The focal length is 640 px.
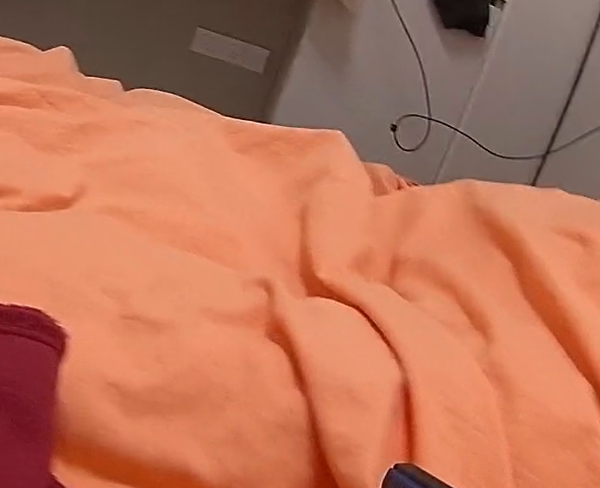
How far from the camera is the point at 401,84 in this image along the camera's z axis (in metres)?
1.55

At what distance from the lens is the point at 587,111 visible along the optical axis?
5.201 ft

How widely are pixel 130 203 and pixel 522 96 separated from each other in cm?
144.5

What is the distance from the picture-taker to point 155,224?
343mm

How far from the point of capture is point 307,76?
1.55 m

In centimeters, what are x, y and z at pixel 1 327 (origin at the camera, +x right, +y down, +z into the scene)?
(-8.5, 2.3, 16.9)

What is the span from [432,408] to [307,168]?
253 millimetres

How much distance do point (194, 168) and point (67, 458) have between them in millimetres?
260

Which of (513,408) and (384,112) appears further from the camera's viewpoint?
(384,112)

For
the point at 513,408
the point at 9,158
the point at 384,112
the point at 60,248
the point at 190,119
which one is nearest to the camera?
the point at 513,408

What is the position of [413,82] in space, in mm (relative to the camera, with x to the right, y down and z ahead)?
(291, -401, 1556)

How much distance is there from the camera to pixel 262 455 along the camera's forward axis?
0.20 metres

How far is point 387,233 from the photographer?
16.42 inches

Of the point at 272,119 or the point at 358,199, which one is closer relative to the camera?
the point at 358,199

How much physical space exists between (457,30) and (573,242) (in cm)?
129.0

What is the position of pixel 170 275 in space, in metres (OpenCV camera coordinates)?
(-0.054, 0.013, 0.267)

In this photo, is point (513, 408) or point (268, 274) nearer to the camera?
point (513, 408)

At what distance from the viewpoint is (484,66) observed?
1548 millimetres

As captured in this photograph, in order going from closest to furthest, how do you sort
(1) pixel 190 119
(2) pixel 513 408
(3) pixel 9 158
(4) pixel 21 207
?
(2) pixel 513 408
(4) pixel 21 207
(3) pixel 9 158
(1) pixel 190 119

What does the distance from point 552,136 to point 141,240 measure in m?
1.54

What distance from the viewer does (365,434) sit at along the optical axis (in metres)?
0.19

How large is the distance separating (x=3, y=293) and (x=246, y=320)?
9.3 centimetres

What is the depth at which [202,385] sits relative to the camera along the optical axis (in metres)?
0.21
